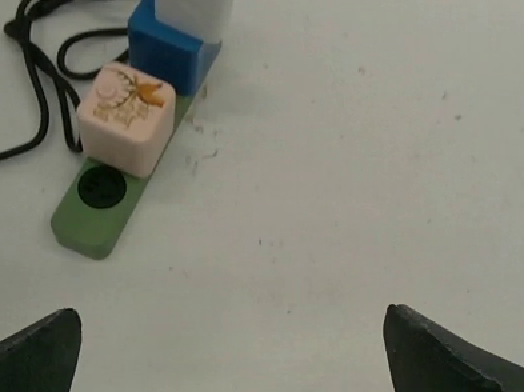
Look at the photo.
Input: Scanning this photo from bottom to top, which of the green power strip or the blue block at 178,58 do you reach last?
Output: the blue block
Input: An instruction says 'move ___ from the green power strip to reach the blue block at 178,58' in the camera's view. Which word would make it wrong, right or left?
Output: left
Input: Rotate the picture 90 degrees clockwise. Does the green power strip end up below or above the blue block at 178,58?
Output: above
